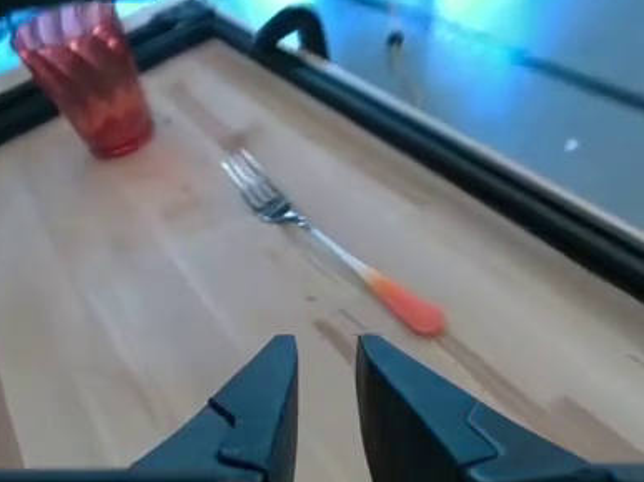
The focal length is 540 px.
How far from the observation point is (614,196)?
1.546m

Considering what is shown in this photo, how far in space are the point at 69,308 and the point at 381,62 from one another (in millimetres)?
2119

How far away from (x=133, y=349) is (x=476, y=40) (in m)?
2.272

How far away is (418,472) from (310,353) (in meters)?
0.241

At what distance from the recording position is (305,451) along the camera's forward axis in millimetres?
270

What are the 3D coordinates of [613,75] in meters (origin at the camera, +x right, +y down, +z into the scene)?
(0.996, -0.567, 1.960)

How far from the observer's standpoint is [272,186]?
0.422 metres

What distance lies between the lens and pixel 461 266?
33.8cm

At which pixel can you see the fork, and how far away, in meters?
(405, 306), 0.323 meters

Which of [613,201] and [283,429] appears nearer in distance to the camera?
[283,429]

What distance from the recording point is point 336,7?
274.4 centimetres

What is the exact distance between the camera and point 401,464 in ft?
0.256

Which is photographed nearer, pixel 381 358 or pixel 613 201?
pixel 381 358

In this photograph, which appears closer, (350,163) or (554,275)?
(554,275)

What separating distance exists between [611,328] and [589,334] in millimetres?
12

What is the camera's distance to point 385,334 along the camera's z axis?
0.312 meters

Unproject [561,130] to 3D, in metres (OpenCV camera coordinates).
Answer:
(0.755, -0.348, 1.792)

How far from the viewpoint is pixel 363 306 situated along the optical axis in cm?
32.8
